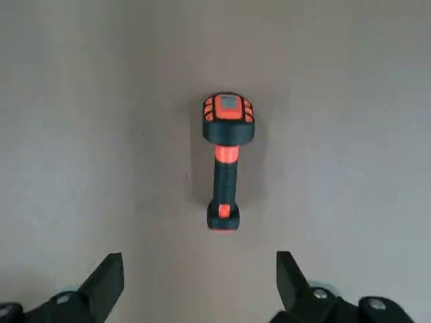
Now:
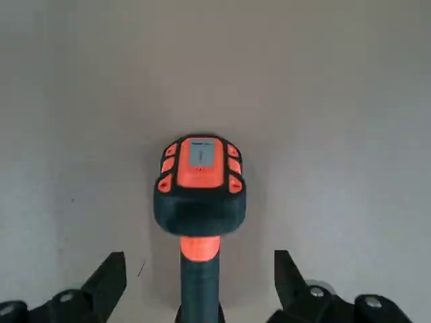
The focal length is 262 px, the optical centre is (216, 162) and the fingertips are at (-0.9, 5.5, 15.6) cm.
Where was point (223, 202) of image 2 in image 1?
[241, 125]
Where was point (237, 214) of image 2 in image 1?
[249, 133]
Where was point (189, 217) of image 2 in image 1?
[222, 133]
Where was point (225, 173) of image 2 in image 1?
[243, 113]
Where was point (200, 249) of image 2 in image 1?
[227, 154]
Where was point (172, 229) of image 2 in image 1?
[212, 140]
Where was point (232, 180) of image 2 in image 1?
[247, 116]
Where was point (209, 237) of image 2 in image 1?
[232, 146]
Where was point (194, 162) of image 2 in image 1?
[225, 106]
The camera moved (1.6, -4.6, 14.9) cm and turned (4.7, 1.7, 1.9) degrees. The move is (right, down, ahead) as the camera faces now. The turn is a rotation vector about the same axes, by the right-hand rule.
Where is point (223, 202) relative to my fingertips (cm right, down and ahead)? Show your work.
In image 1: (241, 125)
Lens distortion: small
Corrected for the turn = (241, 125) rotated by (-4.7, -1.7, -1.9) degrees = (232, 146)
Disparity in y = 146 - 202 = -56 px
Pixels from centre = 146 - 162 = -16 px
Depth = (focal length · move down - pixels from centre · move ahead) / disparity = (262 · (-4.6) - (-16) · 14.9) / (-56) = (-1205.2 - (-238.4)) / (-56) = -966.8 / (-56) = 17.3 cm
Right of the camera = (x - centre x) · depth / focal length = (223 - 216) · 17.3 / 262 = 0.5 cm
Down from the camera = (y - centre y) · depth / focal length = (202 - 162) · 17.3 / 262 = 2.6 cm
From the fingertips = (right, down, depth) - fingertips = (0.5, 2.6, 17.3) - (-0.9, 5.5, 15.6) = (1.4, -2.9, 1.7) cm
Would closing now pinch that exact spot? no
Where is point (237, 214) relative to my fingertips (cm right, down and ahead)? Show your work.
In image 1: (249, 133)
Lens distortion: small
Corrected for the turn = (249, 133) rotated by (-4.7, -1.7, -1.9) degrees = (240, 154)
Disparity in y = 154 - 214 = -60 px
Pixels from centre = 154 - 162 = -8 px
Depth = (focal length · move down - pixels from centre · move ahead) / disparity = (262 · (-4.6) - (-8) · 14.9) / (-60) = (-1205.2 - (-119.2)) / (-60) = -1086 / (-60) = 18.1 cm
Right of the camera = (x - centre x) · depth / focal length = (237 - 216) · 18.1 / 262 = 1.5 cm
Down from the camera = (y - centre y) · depth / focal length = (214 - 162) · 18.1 / 262 = 3.6 cm
From the fingertips = (right, down, depth) - fingertips = (1.5, 3.6, 18.1) - (-0.9, 5.5, 15.6) = (2.4, -1.9, 2.5) cm
Would closing now pinch that exact spot? no
